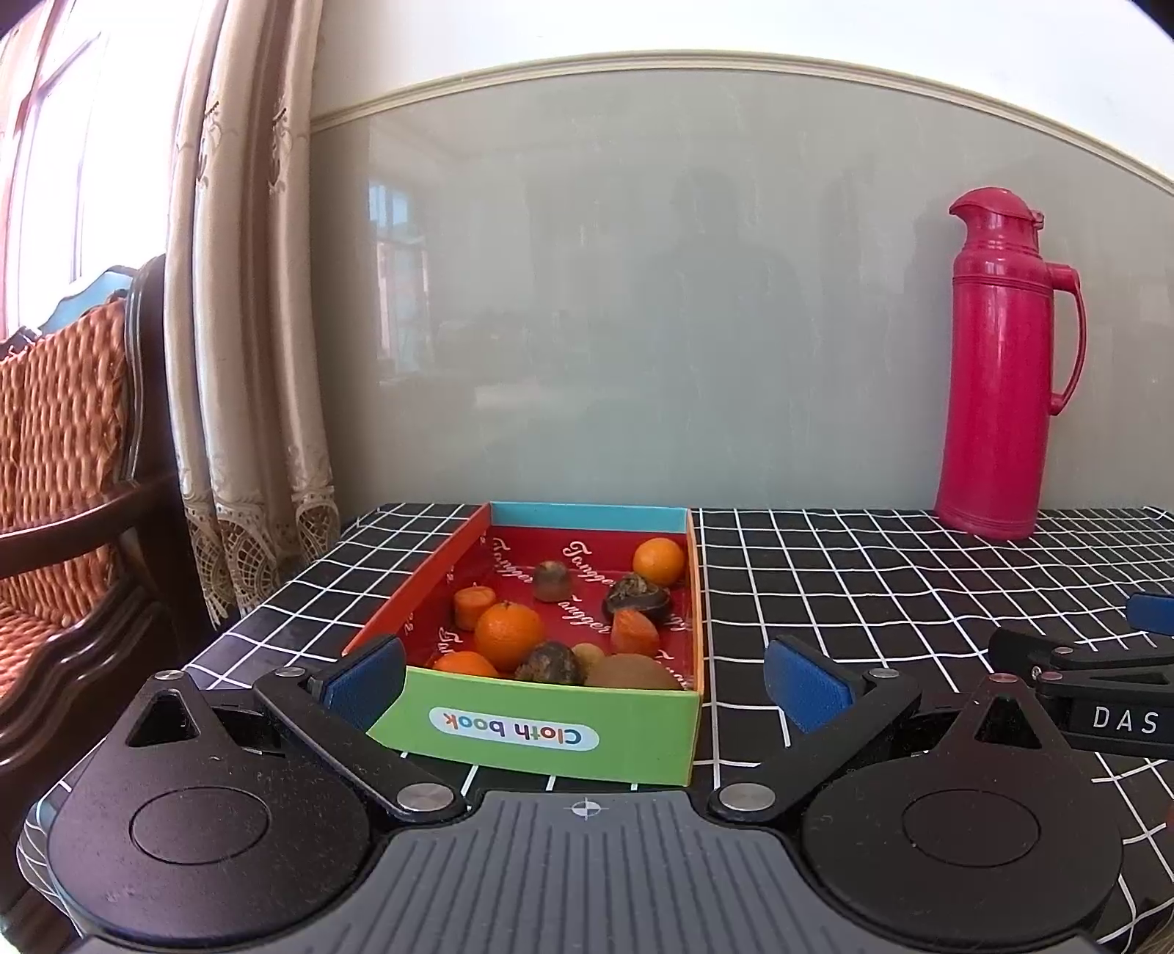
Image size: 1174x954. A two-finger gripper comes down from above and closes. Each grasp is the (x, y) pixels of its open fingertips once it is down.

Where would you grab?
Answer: [[523, 591], [583, 595]]

